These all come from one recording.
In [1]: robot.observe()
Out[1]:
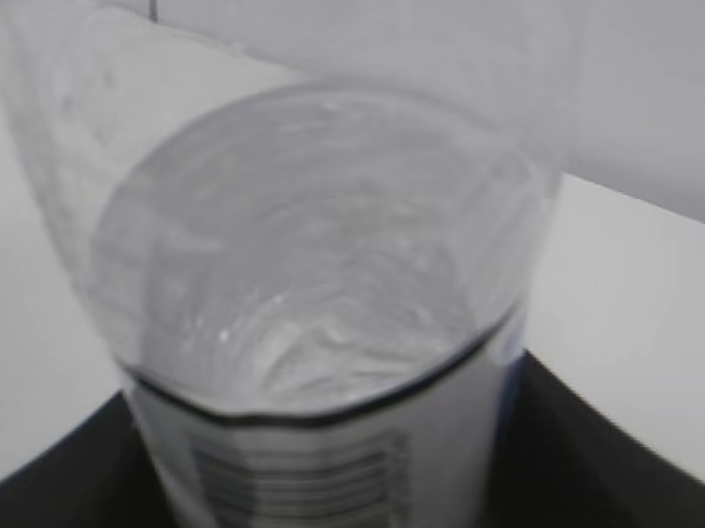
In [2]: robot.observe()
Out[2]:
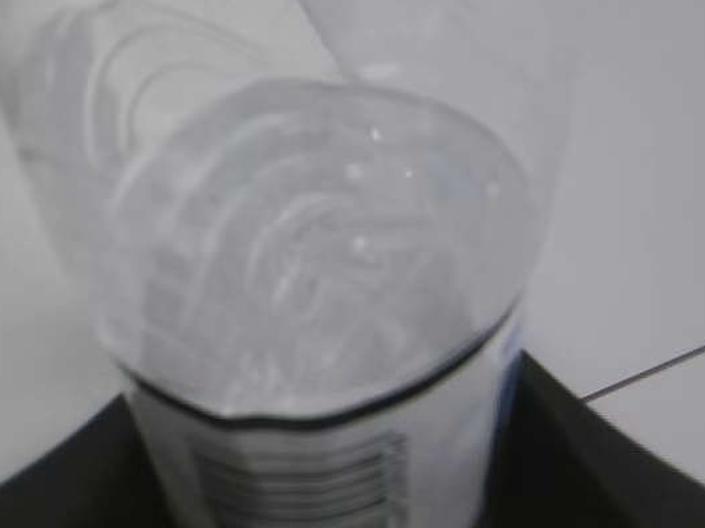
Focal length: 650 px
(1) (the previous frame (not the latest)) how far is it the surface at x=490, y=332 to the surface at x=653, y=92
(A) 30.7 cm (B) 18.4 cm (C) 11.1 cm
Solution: (B) 18.4 cm
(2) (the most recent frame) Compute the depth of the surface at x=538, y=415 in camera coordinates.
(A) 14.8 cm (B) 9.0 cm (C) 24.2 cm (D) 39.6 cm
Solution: (B) 9.0 cm
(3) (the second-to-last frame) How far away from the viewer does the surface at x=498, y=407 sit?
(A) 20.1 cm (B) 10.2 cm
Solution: (B) 10.2 cm
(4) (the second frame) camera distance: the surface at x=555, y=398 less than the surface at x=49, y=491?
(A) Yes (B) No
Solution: (B) No
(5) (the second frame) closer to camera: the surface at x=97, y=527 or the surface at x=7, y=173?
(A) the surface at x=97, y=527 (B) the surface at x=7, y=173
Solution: (A) the surface at x=97, y=527
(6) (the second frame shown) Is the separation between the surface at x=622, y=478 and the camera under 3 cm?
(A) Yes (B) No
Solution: (B) No
